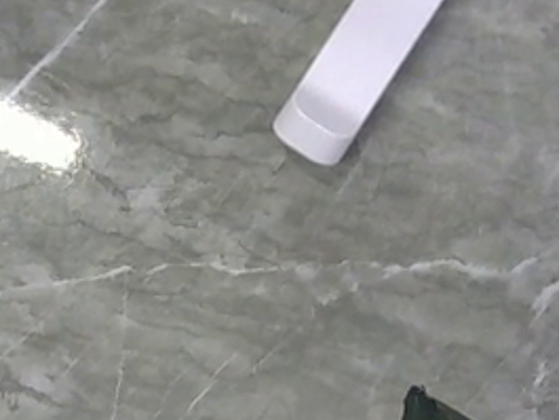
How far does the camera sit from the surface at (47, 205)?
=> 33.4 cm
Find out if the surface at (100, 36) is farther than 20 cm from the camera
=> Yes
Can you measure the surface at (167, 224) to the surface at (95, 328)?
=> 5.1 cm
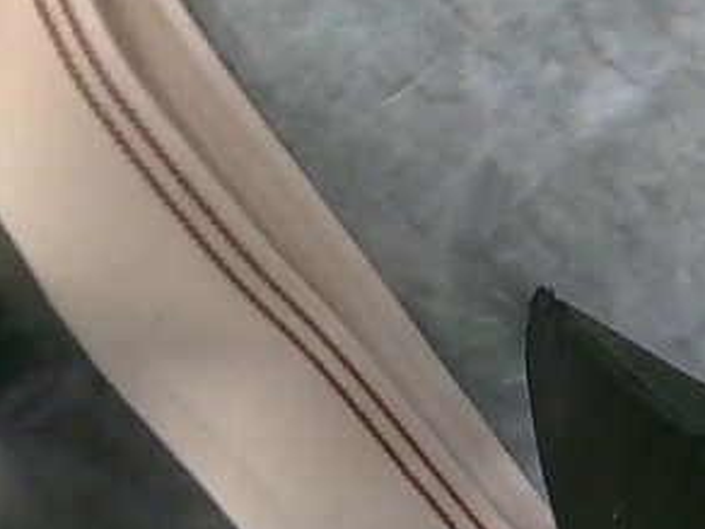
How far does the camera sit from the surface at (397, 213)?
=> 15.1 cm
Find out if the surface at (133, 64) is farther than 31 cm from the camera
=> No
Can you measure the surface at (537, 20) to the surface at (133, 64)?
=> 6.1 cm
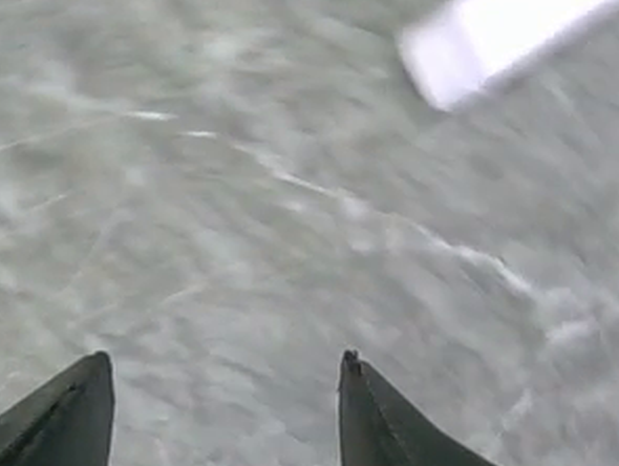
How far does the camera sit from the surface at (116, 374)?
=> 28.4 cm
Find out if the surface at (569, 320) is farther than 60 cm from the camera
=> No
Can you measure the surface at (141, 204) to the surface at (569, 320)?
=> 16.9 cm
